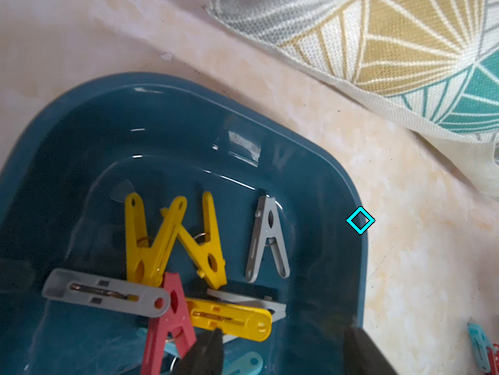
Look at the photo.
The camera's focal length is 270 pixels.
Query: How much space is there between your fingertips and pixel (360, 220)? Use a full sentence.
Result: Pixel (360, 220) lies roughly 88 mm from the fingertips.
